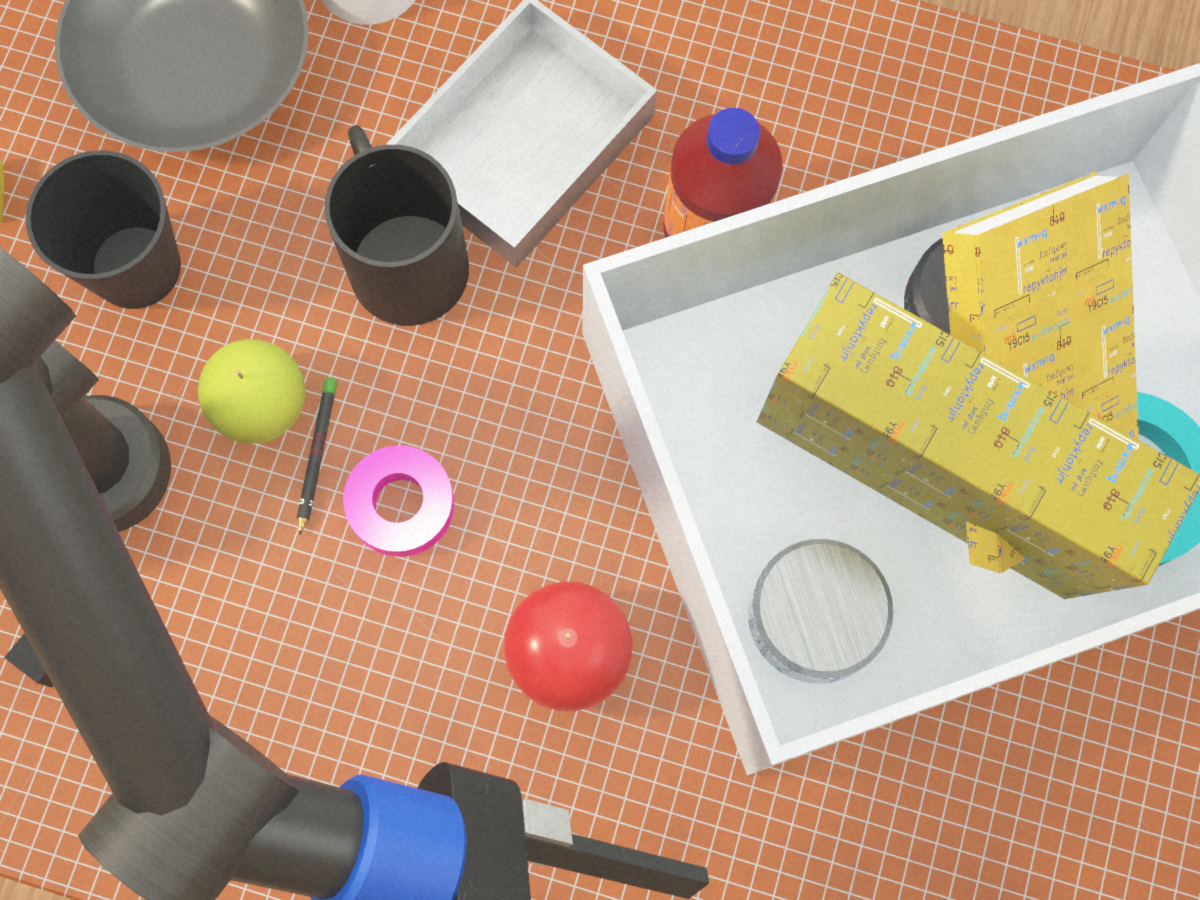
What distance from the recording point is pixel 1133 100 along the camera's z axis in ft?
2.97

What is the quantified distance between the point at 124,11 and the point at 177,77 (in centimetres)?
6.0

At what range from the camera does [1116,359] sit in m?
0.89

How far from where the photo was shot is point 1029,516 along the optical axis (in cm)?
77.4

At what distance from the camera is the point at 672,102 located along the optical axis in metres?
1.03

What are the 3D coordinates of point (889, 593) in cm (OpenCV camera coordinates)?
(17.5, 8.7, 90.7)

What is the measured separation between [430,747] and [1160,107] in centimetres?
59.9

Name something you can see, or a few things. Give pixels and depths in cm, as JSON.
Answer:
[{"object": "bowl", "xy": [179, 66], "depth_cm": 102.5}, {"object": "bottle", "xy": [720, 170], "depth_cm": 88.7}]

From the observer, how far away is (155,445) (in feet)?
3.04

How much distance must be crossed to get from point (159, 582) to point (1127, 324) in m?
0.61

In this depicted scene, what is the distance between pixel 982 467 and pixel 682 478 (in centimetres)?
23.1

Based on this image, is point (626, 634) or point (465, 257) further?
point (465, 257)

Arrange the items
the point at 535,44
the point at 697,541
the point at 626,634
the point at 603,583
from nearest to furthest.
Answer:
the point at 697,541
the point at 626,634
the point at 603,583
the point at 535,44

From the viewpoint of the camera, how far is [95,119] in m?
0.98

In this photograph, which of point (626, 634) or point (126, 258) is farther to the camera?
point (126, 258)

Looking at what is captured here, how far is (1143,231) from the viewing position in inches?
39.58

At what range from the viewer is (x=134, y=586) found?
23.21 inches

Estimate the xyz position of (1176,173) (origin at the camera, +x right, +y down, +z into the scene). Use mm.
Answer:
(372, -178, 970)
